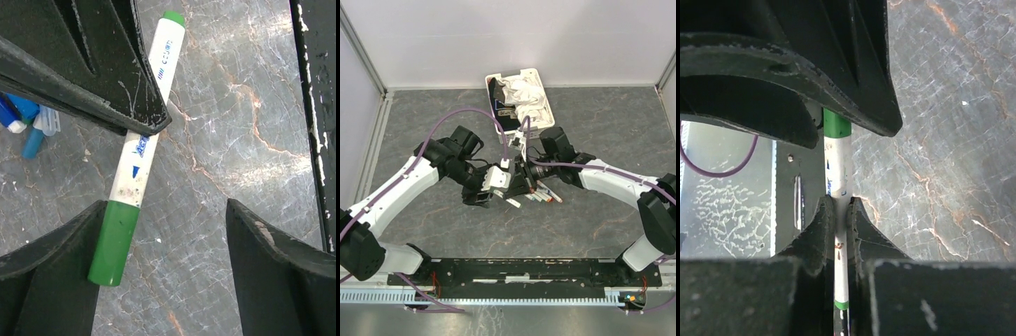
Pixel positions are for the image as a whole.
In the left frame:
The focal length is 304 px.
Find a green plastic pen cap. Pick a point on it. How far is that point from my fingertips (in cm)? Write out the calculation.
Where the fingertips would meet: at (166, 206), depth ≈ 14.9 cm
Green plastic pen cap: at (115, 241), depth ≈ 11.1 cm
Forward = object depth - fingertip depth = 11.1 - 14.9 = -3.8 cm
Right of the fingertips ≈ -1.8 cm
Down from the fingertips ≈ 0.8 cm
Distance = √(forward² + right² + down²) = √((-3.8)² + (-1.8)² + 0.8²) = 4.3 cm
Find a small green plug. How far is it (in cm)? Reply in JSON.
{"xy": [171, 15], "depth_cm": 13.3}
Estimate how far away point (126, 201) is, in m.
0.114
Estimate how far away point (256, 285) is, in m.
0.093
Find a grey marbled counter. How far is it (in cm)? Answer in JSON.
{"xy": [234, 105], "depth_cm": 28.1}
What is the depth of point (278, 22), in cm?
27.0
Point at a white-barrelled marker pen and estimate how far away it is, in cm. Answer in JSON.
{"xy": [145, 150], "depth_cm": 12.1}
